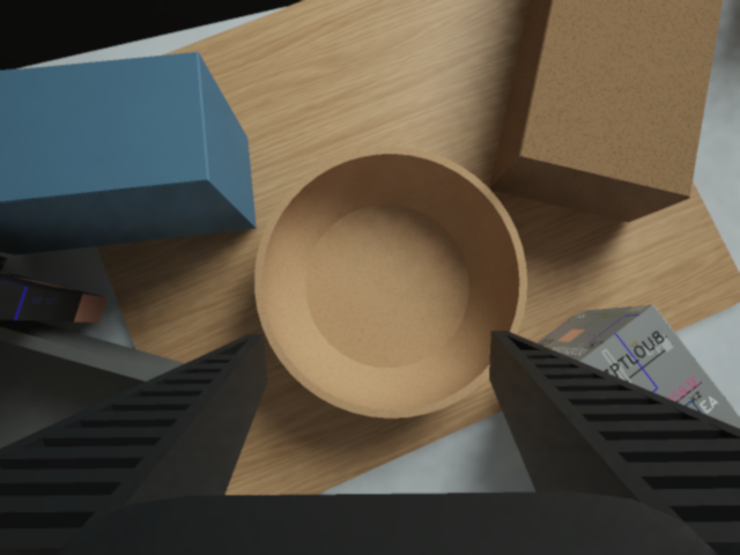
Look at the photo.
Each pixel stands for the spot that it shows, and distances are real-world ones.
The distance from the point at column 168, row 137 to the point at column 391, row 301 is 15.4 cm.
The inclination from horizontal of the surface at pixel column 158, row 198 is 90°.
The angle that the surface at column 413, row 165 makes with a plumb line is 13°.
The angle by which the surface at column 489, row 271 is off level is 54°.
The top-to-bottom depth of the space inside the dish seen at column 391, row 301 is 3.8 cm.
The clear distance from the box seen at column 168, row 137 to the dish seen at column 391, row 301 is 1.6 cm.
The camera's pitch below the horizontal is 84°.
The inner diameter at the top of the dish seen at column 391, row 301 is 13.9 cm.
